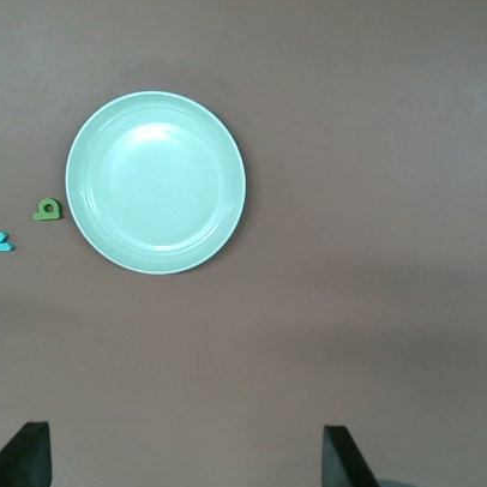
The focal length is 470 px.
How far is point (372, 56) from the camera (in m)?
0.50
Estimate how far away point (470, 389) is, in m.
0.58
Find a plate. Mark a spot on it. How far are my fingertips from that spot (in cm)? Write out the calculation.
Where the fingertips would meet: pixel (190, 435), depth ≈ 16.4 cm
Plate: pixel (155, 172), depth ≈ 52.9 cm
Ahead = object depth - fingertip depth = 52.9 - 16.4 = 36.5 cm
Right of the fingertips ≈ -6.4 cm
Down from the fingertips ≈ -16.8 cm
Total distance = √(ahead² + right² + down²) = √(36.5² + (-6.4)² + (-16.8)²) = 40.7 cm
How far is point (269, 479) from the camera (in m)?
0.62
